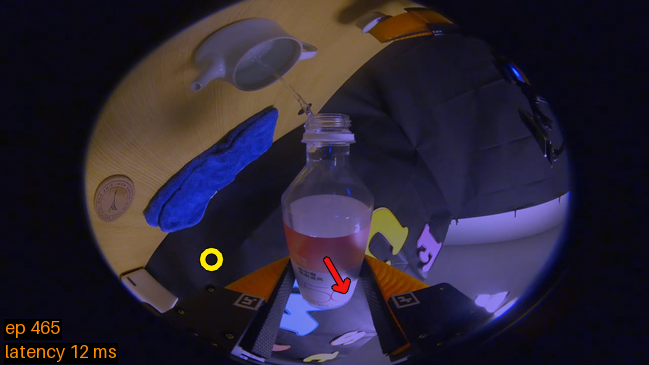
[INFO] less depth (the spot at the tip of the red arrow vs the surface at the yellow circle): spot at the tip of the red arrow
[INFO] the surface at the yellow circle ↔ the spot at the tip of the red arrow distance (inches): 16.7
